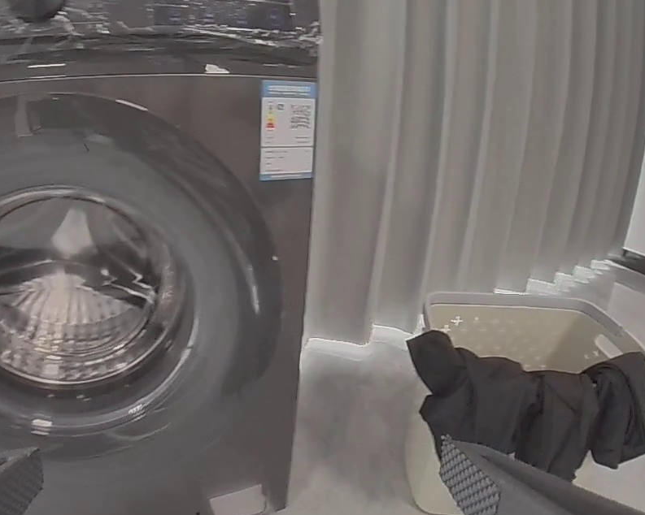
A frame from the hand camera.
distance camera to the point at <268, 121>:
17.3 in.
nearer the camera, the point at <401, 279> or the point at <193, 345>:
The point at <193, 345>.
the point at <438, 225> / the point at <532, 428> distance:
32.1 in.
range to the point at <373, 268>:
46.1 in.
